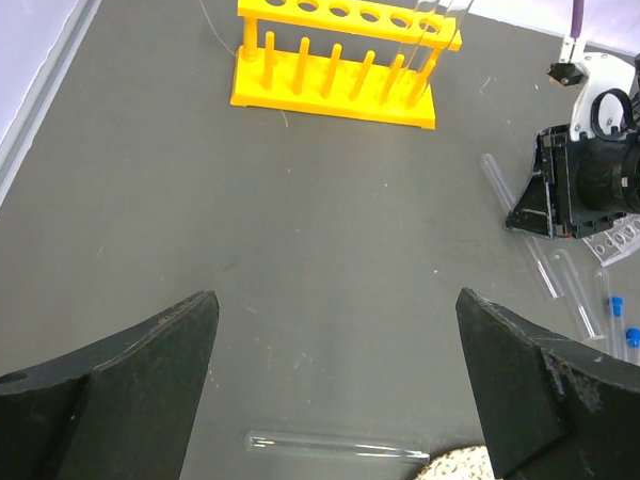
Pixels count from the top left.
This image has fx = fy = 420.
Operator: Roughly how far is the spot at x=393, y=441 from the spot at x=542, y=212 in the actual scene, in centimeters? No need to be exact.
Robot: I'd say 25cm.
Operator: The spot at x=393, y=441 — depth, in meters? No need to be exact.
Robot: Roughly 0.34m.
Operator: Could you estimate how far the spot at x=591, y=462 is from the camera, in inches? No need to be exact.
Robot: I'd say 3in.
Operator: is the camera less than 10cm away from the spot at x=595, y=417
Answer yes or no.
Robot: yes
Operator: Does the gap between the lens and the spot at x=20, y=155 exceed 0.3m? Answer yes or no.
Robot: yes
